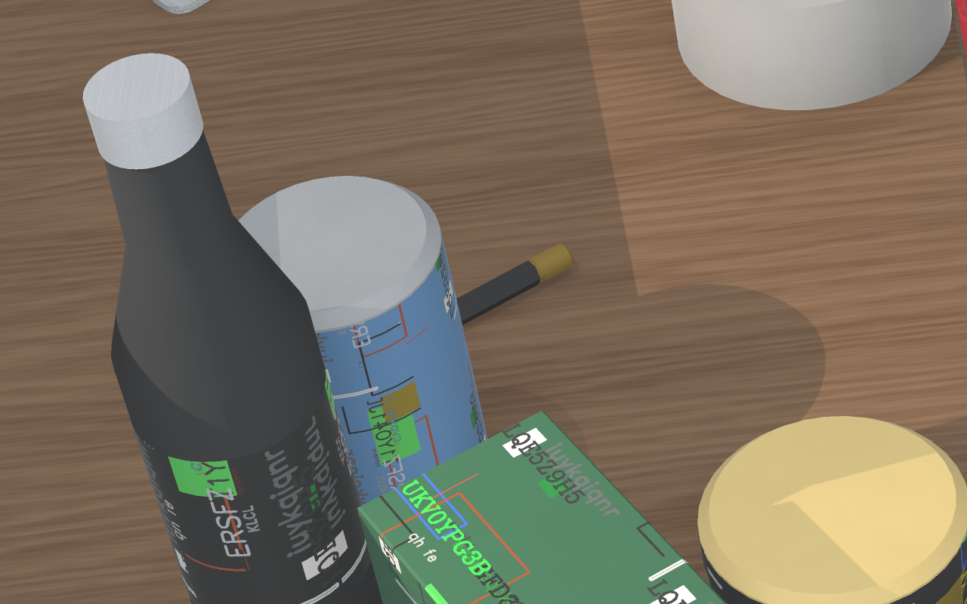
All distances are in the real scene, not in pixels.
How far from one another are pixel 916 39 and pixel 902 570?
0.953 ft

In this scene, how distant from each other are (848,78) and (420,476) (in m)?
0.321

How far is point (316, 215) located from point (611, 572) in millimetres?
182

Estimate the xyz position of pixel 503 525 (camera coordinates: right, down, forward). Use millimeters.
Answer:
(6, 64, 870)

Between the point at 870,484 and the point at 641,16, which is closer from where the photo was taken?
the point at 870,484

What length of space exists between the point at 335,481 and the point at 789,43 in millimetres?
304

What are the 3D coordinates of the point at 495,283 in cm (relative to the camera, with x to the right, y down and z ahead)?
(0.4, -0.7, 108.5)

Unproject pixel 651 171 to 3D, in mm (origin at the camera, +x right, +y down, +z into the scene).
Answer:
(63, -49, 1132)

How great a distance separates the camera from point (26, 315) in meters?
1.128

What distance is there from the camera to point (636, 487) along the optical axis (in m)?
1.010

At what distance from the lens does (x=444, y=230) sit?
1.126 m

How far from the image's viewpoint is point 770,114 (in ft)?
3.761

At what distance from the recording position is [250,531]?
0.903 metres

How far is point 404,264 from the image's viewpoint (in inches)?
37.16

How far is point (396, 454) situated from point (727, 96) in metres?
0.256

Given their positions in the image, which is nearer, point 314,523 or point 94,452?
point 314,523

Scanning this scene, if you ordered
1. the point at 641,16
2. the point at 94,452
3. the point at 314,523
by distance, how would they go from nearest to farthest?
the point at 314,523
the point at 94,452
the point at 641,16

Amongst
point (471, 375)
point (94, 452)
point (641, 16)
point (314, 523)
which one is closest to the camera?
point (314, 523)

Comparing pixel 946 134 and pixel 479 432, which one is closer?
pixel 479 432

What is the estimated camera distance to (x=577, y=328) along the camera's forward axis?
1074 mm

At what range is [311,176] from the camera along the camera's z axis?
1164mm

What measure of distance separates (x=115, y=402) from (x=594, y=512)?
0.273m

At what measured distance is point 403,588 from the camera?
880 mm
